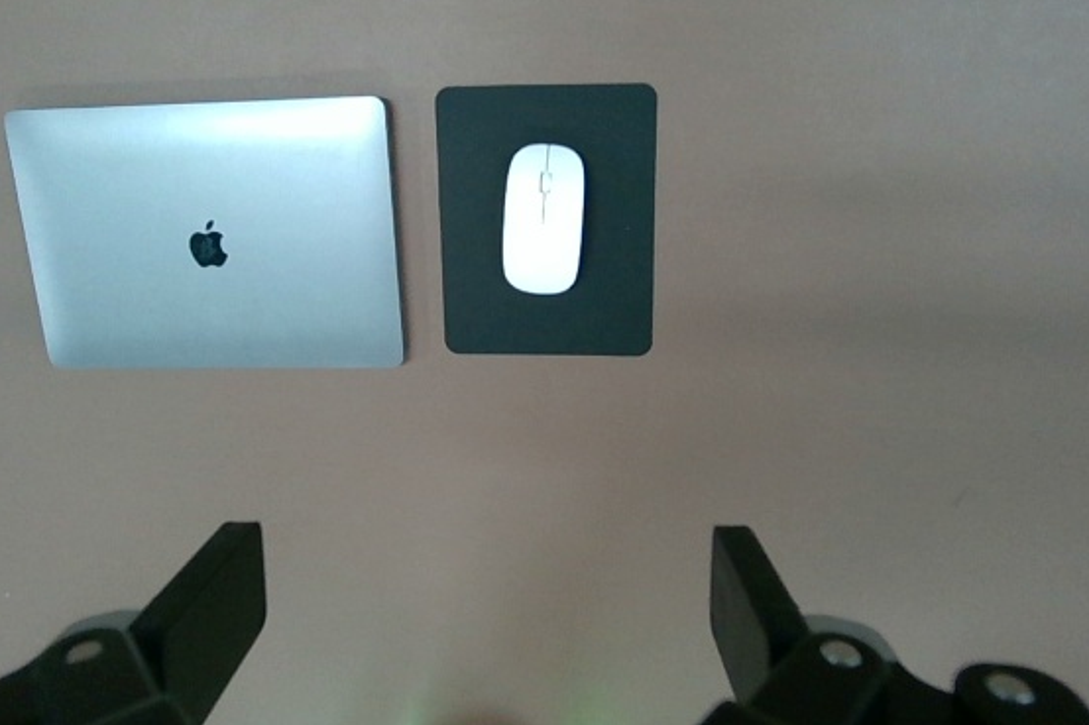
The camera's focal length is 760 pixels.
**From the camera's view, would pushing the laptop on its left side make it slide toward the mouse?
1. no
2. yes**
2. yes

**To set a cup at the far left of the pair in the image, next to which object should it go, the laptop or the mouse?
1. the laptop
2. the mouse**
1. the laptop

**Suppose the robot's fingers can barely span the mouse. Would they span the laptop?
1. no
2. yes**
1. no

